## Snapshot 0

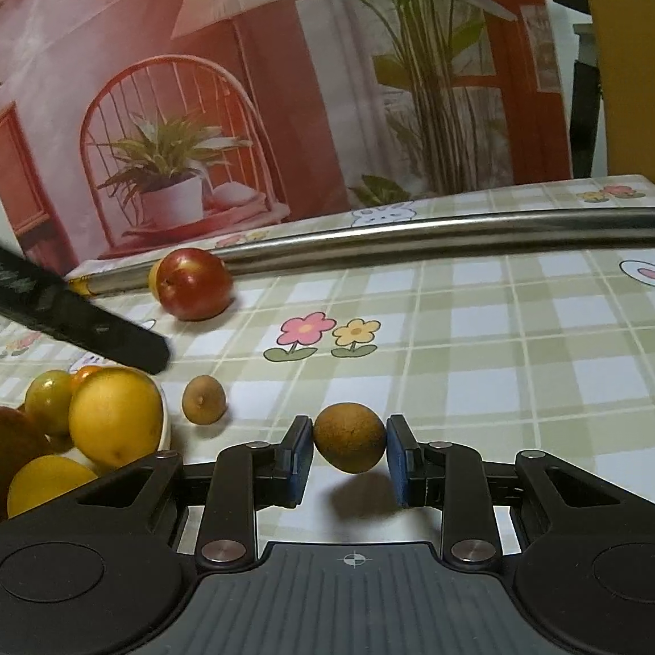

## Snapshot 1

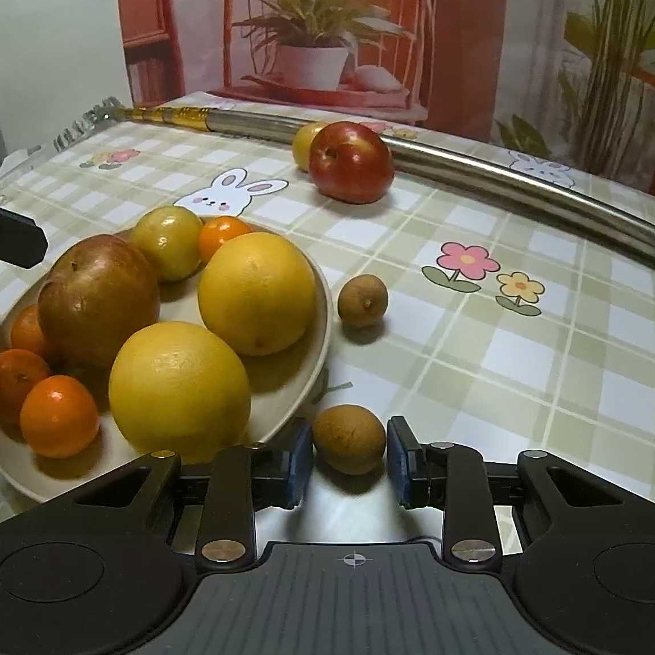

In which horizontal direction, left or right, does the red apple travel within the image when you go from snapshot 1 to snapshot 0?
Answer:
left
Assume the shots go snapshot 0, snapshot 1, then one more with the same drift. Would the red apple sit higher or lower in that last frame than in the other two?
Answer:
higher
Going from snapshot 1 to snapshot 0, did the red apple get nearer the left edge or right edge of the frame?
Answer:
left edge
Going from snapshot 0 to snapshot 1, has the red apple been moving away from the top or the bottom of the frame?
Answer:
the bottom
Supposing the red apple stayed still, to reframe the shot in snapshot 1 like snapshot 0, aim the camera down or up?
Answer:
up
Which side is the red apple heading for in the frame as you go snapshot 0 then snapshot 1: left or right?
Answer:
right
